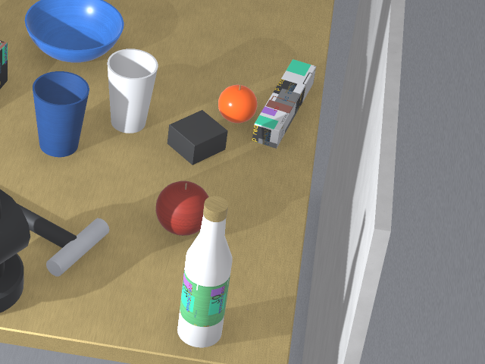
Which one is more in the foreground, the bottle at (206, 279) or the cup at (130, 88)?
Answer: The bottle.
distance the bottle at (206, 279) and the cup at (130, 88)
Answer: 1.5 ft.
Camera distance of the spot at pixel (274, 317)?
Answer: 6.7 ft.
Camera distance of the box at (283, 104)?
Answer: 7.7 ft.
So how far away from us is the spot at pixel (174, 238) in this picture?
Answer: 7.1 ft.
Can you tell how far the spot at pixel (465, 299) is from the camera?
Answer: 11.3 ft.
